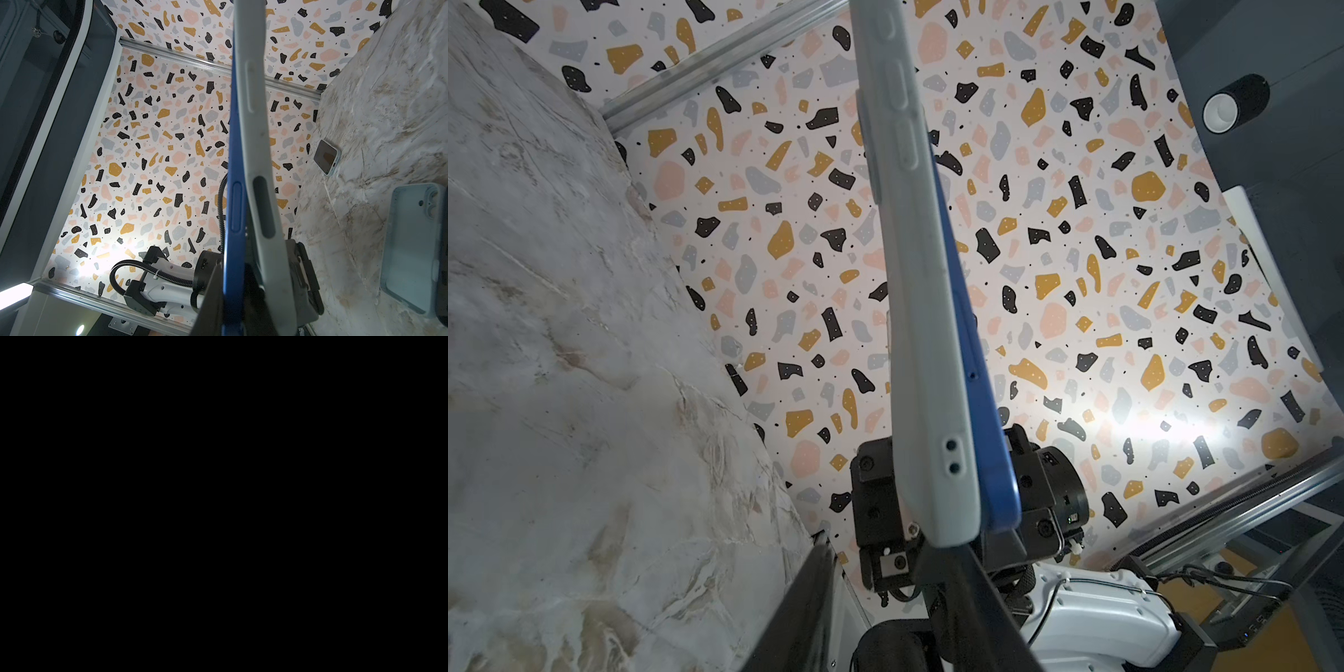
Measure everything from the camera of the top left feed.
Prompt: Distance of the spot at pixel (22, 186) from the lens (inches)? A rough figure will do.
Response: Maybe 68 in.

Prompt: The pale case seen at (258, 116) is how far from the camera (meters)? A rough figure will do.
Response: I'd say 0.06 m.

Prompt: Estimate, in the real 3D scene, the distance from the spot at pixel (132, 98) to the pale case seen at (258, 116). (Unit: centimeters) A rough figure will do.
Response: Straight line: 101 cm.

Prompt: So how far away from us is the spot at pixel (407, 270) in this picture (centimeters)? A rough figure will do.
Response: Roughly 24 cm.

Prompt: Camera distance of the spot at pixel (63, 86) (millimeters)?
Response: The spot at pixel (63, 86) sits about 1871 mm away.

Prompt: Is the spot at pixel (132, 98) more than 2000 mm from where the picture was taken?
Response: No.

